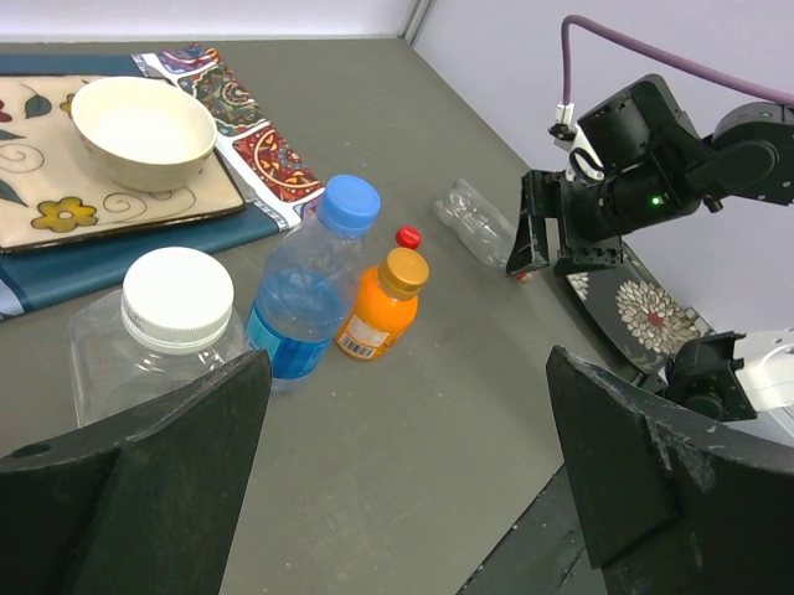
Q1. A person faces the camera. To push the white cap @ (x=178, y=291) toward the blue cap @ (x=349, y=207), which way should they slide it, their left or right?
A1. left

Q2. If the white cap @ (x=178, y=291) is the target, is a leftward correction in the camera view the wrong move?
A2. no

